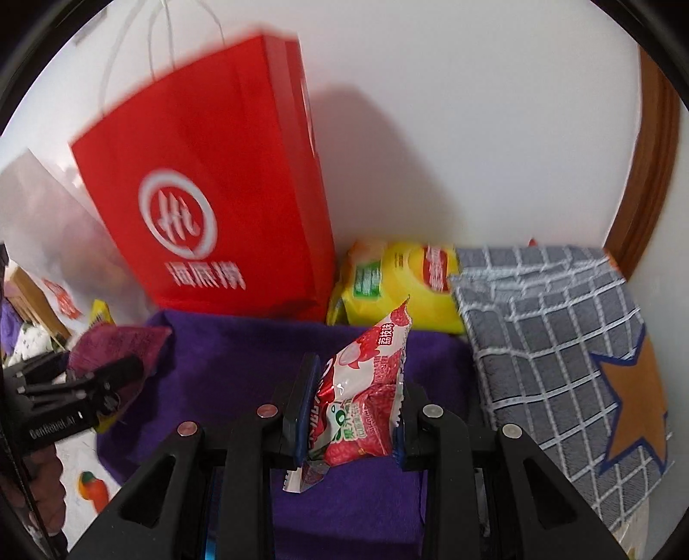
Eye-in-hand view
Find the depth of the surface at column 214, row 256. approx. 205 millimeters
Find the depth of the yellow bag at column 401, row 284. approx. 258 millimeters
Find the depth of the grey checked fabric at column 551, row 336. approx. 209 millimeters
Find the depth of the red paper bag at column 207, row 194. approx. 161 millimeters
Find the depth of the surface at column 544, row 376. approx. 187 millimeters
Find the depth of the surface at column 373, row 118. approx. 226 millimeters
